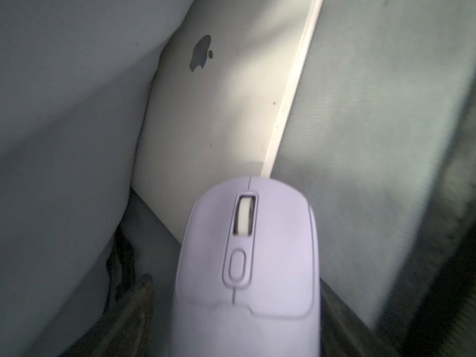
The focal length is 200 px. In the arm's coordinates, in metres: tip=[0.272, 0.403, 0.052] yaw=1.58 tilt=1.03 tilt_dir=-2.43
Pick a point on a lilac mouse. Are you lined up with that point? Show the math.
Lilac mouse: pixel (250, 268)
Going straight down, the gripper lands at: (227, 290)
Error right in the picture ≈ 0.025 m
Error up in the picture ≈ 0.013 m
Picture right, in the arm's axes = (cos(yaw), sin(yaw)) = (cos(1.58), sin(1.58)) = (-0.009, 1.000)
Picture up, in the arm's axes = (-sin(yaw), cos(yaw)) = (-1.000, -0.009)
Move = error right · picture right + error up · picture up = 0.025 · (-0.009, 1.000) + 0.013 · (-1.000, -0.009) = (-0.013, 0.025) m
Target = tip + move = (0.272, 0.403) + (-0.013, 0.025) = (0.259, 0.428) m
Distance to move = √((-0.013)² + 0.025²) = 0.028 m
Lined up (within 0.02 m)? 0.028 ≥ 0.02, so no
